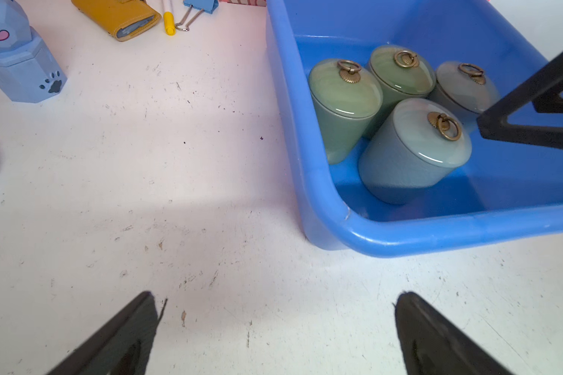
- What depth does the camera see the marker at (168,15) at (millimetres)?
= 385
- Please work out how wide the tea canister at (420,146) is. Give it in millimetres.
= 76
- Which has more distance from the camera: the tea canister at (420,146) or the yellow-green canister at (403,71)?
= yellow-green canister
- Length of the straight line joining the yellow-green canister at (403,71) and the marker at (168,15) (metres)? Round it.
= 0.34
